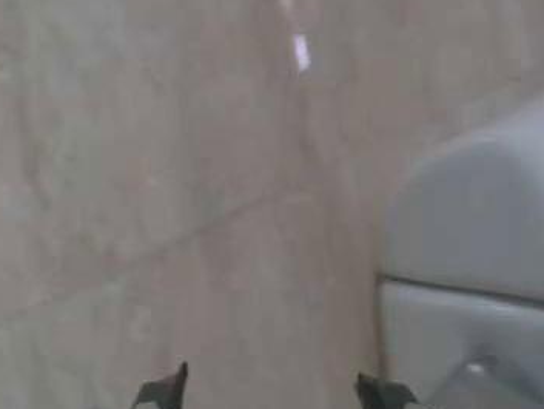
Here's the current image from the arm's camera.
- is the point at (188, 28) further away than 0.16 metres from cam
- yep
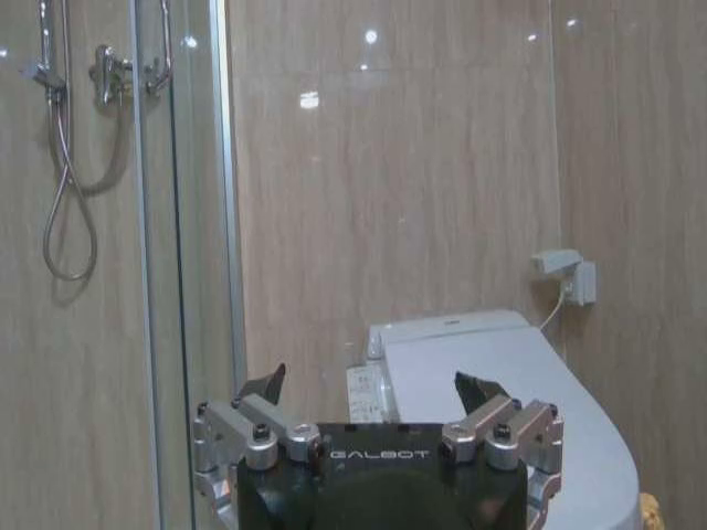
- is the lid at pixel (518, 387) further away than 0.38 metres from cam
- yep
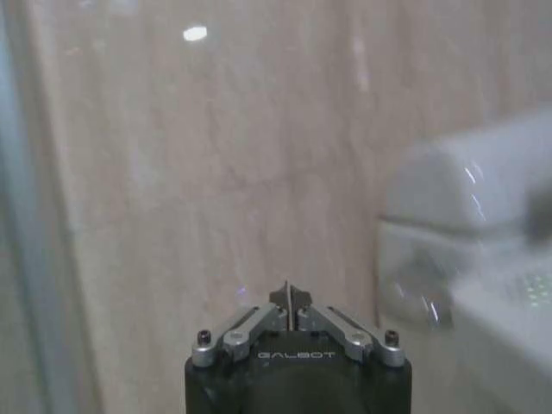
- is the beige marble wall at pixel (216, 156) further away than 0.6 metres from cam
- nope
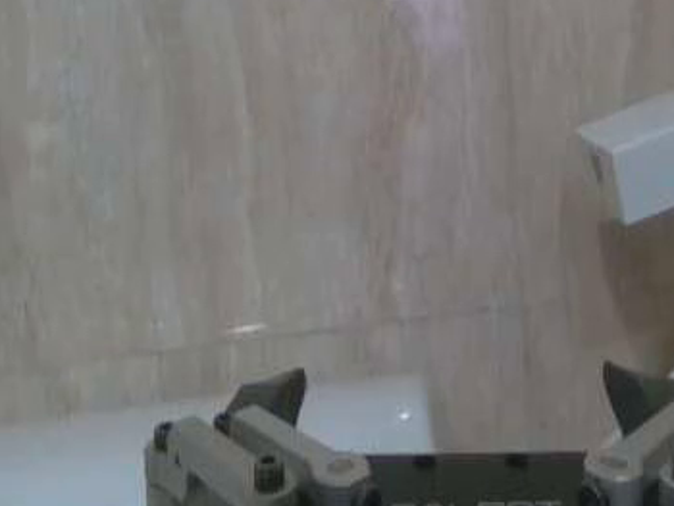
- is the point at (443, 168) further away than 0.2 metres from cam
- yep
